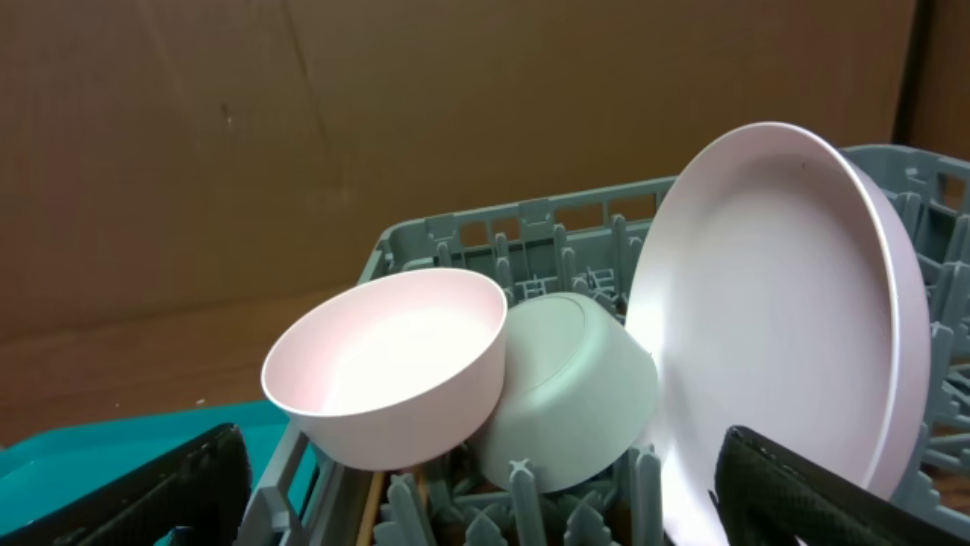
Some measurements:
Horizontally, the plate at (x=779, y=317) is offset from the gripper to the right.
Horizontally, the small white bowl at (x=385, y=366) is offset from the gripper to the left.
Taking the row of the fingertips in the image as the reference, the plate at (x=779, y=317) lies above it.
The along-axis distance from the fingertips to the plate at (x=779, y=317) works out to 11 centimeters.
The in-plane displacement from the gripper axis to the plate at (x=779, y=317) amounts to 13 centimeters to the right and 3 centimeters down.
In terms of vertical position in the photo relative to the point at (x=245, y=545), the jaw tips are further up.
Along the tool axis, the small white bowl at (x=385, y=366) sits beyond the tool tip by 14 centimeters.
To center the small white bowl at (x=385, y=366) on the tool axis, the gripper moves 5 centimeters to the left and 8 centimeters down.
